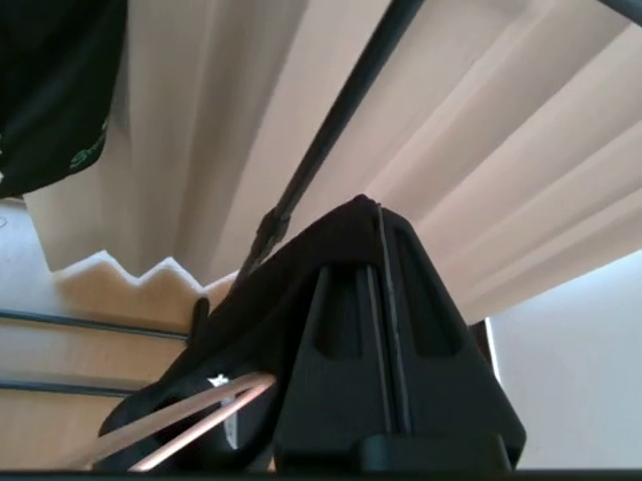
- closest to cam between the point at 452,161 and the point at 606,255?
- When the point at 452,161 and the point at 606,255 are compared by distance to the camera, the closer is the point at 452,161.
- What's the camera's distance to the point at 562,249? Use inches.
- Along the camera's viewing axis, the point at 562,249 is 42.7 inches out.
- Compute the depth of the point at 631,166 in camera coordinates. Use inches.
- The point at 631,166 appears at a camera distance of 30.9 inches.
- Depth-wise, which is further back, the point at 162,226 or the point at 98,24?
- Between the point at 98,24 and the point at 162,226, the one that lies farther from the camera is the point at 162,226.
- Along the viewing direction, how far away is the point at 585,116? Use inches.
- Along the camera's viewing axis, the point at 585,116 is 26.7 inches out.
